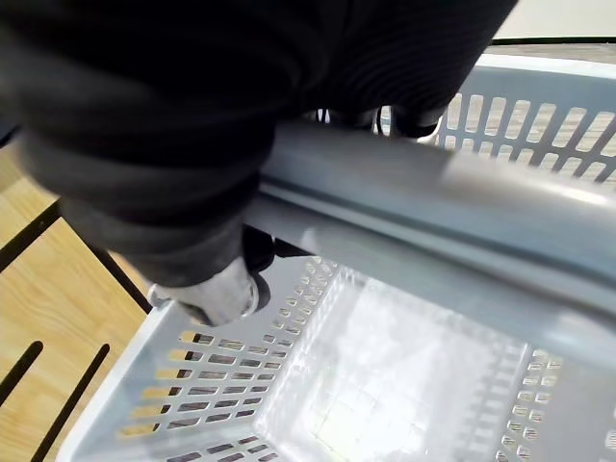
Prompt: Does pixel [604, 328] lie beyond 3 cm of the camera? Reply YES or NO.
Response: YES

Prompt: Does pixel [407, 261] lie beyond 3.4 cm of the camera? Reply YES or NO.
Response: YES

Prompt: Does pixel [316, 228] lie beyond 3 cm of the camera? Reply YES or NO.
Response: YES

